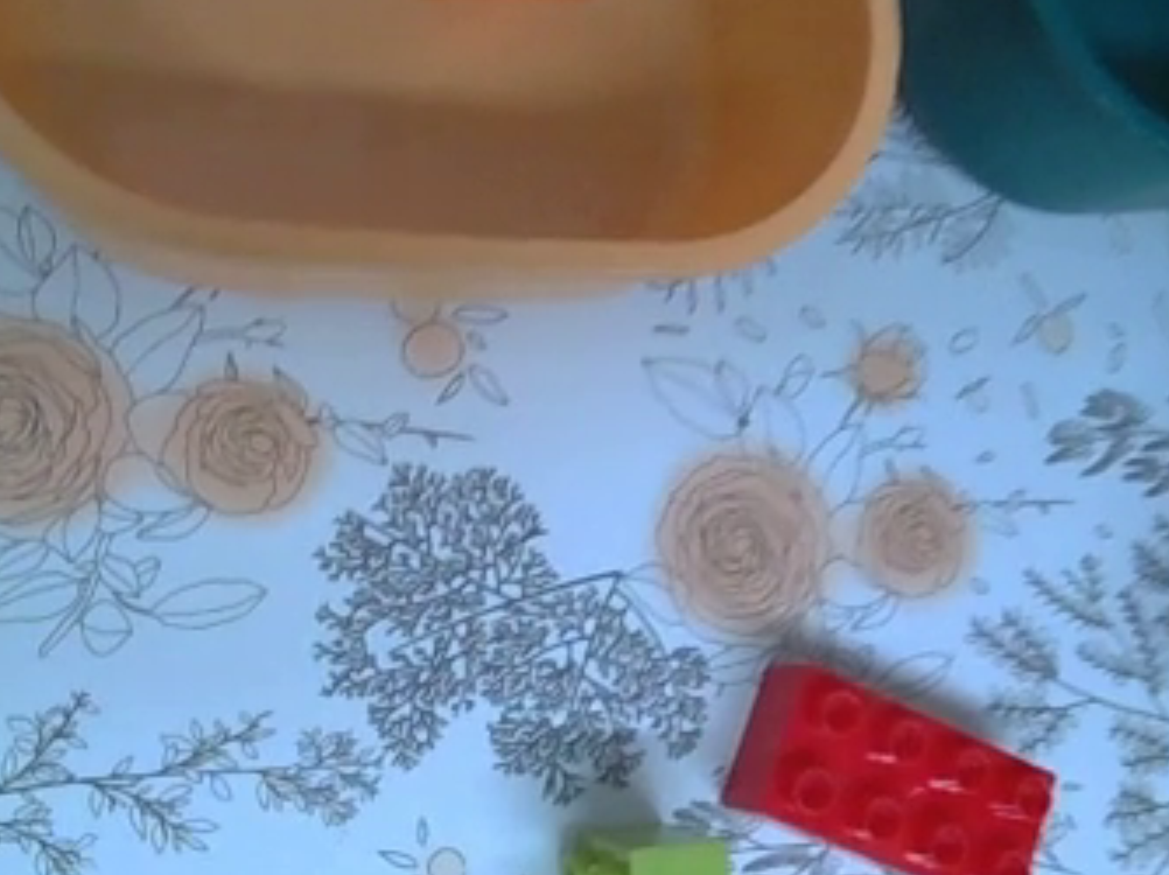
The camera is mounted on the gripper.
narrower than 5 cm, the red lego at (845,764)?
Yes.

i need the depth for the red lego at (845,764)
27.2 cm.

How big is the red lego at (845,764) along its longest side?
6.6 cm.

